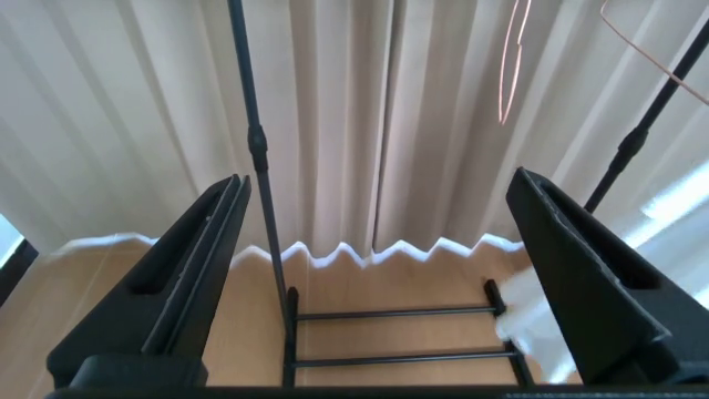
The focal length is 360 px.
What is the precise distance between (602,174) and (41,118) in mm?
1811

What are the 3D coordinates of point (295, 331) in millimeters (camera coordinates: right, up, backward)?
(-193, -461, -1254)

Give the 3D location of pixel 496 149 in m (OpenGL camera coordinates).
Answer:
(0.478, 0.164, -1.184)

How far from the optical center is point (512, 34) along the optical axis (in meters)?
0.950

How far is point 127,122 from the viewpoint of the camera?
1.058m

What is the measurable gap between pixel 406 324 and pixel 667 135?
1084mm

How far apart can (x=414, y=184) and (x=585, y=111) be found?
570 millimetres

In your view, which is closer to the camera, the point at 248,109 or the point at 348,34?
the point at 248,109

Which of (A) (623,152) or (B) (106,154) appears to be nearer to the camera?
(A) (623,152)

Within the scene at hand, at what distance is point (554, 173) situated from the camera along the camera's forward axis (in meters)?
1.262

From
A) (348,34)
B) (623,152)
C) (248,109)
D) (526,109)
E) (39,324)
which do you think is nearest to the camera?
(248,109)

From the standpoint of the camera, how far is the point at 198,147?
1106mm

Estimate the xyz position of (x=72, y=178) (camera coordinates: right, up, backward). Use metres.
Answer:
(-0.939, 0.067, -1.212)

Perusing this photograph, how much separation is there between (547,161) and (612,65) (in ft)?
1.138

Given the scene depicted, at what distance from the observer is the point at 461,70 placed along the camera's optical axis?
96.9cm

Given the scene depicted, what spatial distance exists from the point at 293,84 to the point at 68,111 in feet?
2.148

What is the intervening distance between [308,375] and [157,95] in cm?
95.0

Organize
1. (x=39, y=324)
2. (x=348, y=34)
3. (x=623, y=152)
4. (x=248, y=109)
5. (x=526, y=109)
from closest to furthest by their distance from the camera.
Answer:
(x=248, y=109), (x=623, y=152), (x=348, y=34), (x=526, y=109), (x=39, y=324)

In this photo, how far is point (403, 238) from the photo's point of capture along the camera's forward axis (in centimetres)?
151.7

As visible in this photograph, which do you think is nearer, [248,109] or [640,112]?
[248,109]

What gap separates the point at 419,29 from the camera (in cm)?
89.6

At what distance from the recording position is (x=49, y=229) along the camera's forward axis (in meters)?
1.381

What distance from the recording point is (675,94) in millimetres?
1075
